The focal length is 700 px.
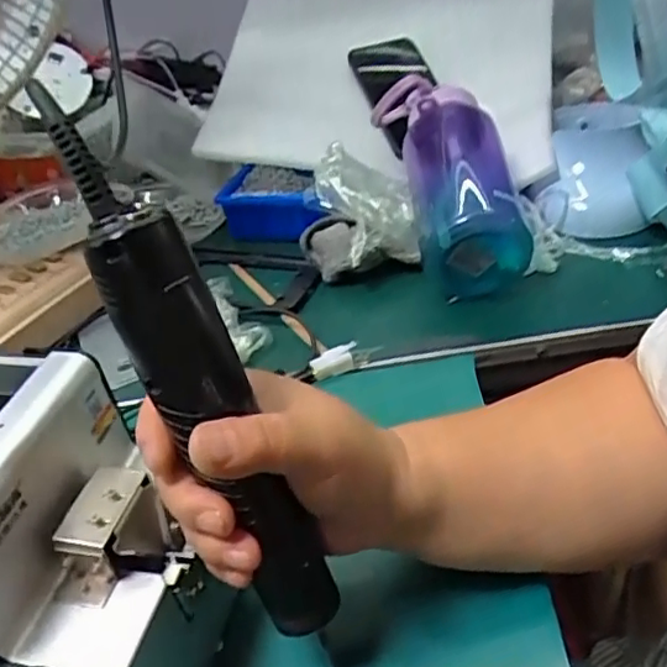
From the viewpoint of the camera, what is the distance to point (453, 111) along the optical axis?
60.4 cm

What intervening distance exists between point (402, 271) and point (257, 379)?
33.7cm

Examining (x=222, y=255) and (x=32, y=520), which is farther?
(x=222, y=255)

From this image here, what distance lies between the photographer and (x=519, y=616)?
14.02 inches

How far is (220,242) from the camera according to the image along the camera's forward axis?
0.710m

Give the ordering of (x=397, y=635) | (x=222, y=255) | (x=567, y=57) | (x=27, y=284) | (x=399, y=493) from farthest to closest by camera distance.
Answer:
1. (x=567, y=57)
2. (x=222, y=255)
3. (x=27, y=284)
4. (x=397, y=635)
5. (x=399, y=493)

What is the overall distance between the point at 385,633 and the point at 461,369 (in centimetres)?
21.6

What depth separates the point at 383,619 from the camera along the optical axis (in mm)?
373

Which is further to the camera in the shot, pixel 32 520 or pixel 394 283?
pixel 394 283

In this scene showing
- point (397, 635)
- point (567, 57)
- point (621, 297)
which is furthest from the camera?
point (567, 57)

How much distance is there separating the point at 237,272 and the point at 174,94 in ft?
0.962

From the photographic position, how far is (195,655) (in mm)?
358

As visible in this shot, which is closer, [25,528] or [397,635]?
[25,528]

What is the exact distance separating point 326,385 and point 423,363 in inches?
2.97

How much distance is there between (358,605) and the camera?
0.379 m

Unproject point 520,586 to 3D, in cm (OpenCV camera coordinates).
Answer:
(9.8, 13.3, 36.8)

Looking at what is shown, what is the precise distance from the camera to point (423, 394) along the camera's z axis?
529 millimetres

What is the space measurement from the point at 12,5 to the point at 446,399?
55.5 centimetres

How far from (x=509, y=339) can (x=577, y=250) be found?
125 millimetres

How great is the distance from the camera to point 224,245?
70.8 centimetres

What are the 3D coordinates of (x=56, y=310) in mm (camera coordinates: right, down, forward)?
(-231, -19, 582)

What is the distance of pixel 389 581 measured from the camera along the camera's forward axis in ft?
1.261

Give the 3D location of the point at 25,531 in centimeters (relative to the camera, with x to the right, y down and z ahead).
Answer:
(-13.8, 8.9, 31.3)
